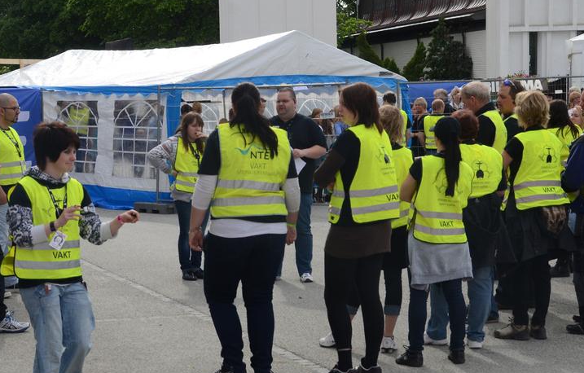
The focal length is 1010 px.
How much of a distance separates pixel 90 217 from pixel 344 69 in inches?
546

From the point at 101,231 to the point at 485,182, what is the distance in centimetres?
285

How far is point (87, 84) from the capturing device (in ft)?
66.4

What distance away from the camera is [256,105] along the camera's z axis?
6102 millimetres

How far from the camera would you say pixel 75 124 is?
20056 mm

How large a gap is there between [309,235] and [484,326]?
2.88 m

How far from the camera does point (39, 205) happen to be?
544 cm

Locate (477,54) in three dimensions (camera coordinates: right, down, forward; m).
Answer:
(8.66, -6.17, 47.36)

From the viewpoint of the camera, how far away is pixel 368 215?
6.21m

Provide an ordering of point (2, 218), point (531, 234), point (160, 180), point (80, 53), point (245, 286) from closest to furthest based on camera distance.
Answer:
point (245, 286)
point (531, 234)
point (2, 218)
point (160, 180)
point (80, 53)

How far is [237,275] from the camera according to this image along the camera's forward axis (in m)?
6.10

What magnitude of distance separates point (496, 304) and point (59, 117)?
44.8ft

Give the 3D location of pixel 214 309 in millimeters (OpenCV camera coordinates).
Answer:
(-477, 761, 6212)

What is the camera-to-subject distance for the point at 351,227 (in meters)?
6.21

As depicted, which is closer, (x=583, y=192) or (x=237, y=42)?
(x=583, y=192)

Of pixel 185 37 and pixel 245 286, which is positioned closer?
pixel 245 286

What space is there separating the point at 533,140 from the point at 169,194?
11.2 meters

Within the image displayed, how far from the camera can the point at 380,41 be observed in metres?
57.0

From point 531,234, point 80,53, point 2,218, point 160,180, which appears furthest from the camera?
point 80,53

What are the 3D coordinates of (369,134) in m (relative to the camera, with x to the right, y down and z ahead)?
(0.48, -0.32, 6.25)

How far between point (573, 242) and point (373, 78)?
1196 cm

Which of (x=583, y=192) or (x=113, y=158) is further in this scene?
(x=113, y=158)

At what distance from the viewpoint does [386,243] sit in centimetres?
633
